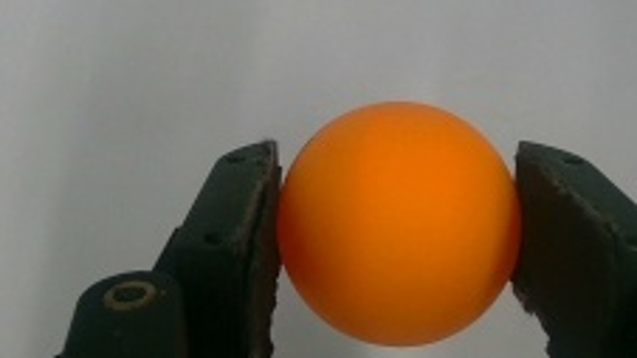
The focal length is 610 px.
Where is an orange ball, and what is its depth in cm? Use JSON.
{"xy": [398, 198], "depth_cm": 7.7}
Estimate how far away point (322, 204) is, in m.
0.080
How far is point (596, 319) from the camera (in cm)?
7.0
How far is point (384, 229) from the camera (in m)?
0.076
